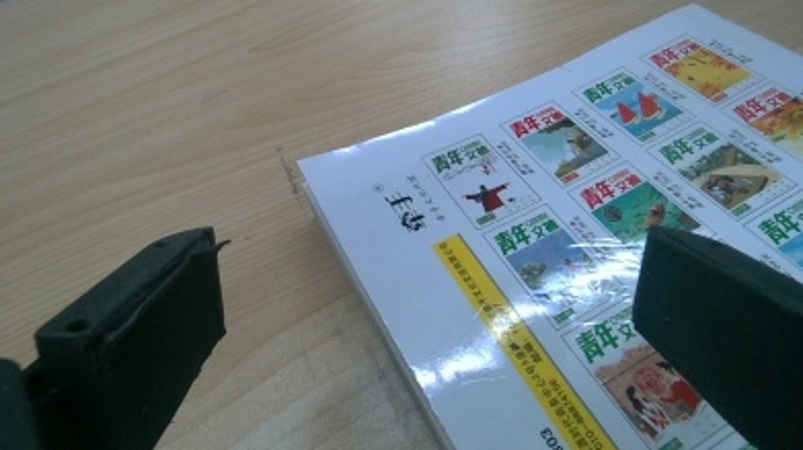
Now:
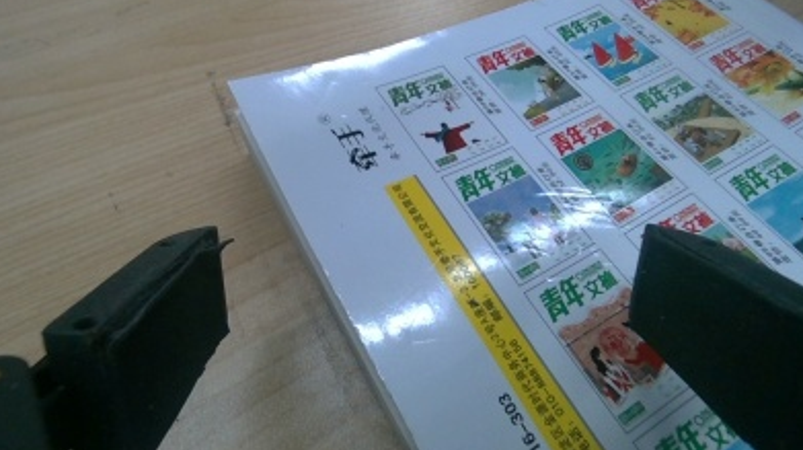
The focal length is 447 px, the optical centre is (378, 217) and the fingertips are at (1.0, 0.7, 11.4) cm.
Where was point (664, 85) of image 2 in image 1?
[688, 137]
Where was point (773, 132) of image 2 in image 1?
[801, 177]
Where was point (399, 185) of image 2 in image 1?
[445, 243]
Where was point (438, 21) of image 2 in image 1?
[474, 90]
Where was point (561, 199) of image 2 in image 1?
[593, 250]
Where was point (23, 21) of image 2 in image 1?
[130, 114]
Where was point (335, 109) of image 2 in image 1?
[387, 179]
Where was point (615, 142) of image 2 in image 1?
[642, 194]
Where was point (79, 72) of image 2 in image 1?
[173, 154]
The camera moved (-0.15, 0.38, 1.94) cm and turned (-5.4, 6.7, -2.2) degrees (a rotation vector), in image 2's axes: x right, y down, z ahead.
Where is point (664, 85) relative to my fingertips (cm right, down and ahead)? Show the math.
In image 1: (688, 137)
Lens distortion: small
With the camera's turn undone = (688, 137) rotated by (5.4, -6.7, 2.2) degrees = (624, 110)
Shift in x = 624 - 664 = -40 px
Pixels from centre = 624 - 378 = 246 px
Depth = (focal length * move right - pixels from centre * move ahead) / shift = (447 * (-0.15) - 246 * 1.94) / (-40) = (-67.05 - 477.24) / (-40) = -544.29 / (-40) = 13.6 cm
Right of the camera = (x - centre x) * depth / focal length = (664 - 378) * 13.6 / 447 = 8.7 cm
Down from the camera = (y - centre y) * depth / focal length = (85 - 217) * 13.6 / 447 = -4.0 cm
Offset = (right, down, depth) - fingertips = (8.7, -4.0, 13.6) - (1.0, 0.7, 11.4) = (7.7, -4.7, 2.2) cm
Between the fingers? no
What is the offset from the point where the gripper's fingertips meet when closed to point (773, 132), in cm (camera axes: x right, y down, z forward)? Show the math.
In image 1: (801, 177)
Lens distortion: small
With the camera's turn undone = (801, 177) rotated by (5.4, -6.7, 2.2) degrees = (717, 154)
Shift in x = 717 - 773 = -56 px
Pixels from centre = 717 - 378 = 339 px
Depth = (focal length * move right - pixels from centre * move ahead) / shift = (447 * (-0.15) - 339 * 1.94) / (-56) = (-67.05 - 657.66) / (-56) = -724.71 / (-56) = 12.9 cm
Right of the camera = (x - centre x) * depth / focal length = (773 - 378) * 12.9 / 447 = 11.4 cm
Down from the camera = (y - centre y) * depth / focal length = (132 - 217) * 12.9 / 447 = -2.5 cm
Offset = (right, down, depth) - fingertips = (11.4, -2.5, 12.9) - (1.0, 0.7, 11.4) = (10.4, -3.2, 1.5) cm
Between the fingers? no
